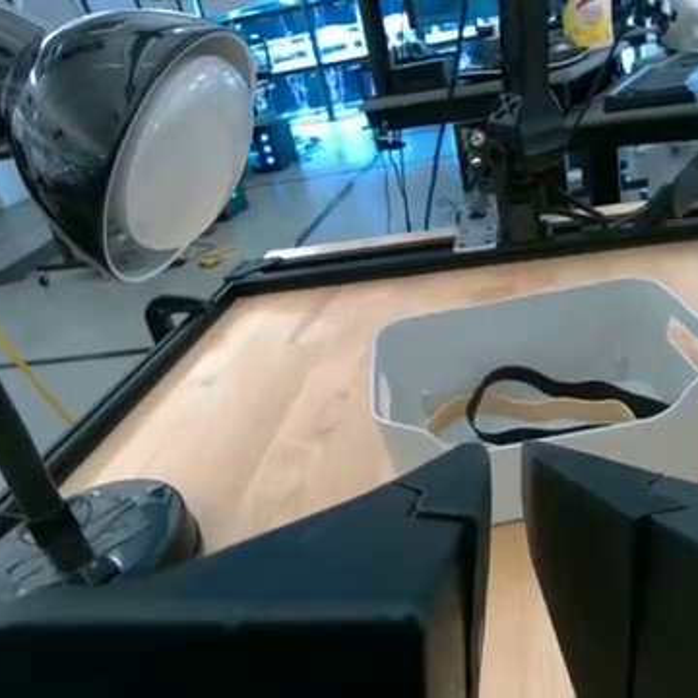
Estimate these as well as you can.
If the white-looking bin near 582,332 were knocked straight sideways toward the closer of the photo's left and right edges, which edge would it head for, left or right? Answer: right
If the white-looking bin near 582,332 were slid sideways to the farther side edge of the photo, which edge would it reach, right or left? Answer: left
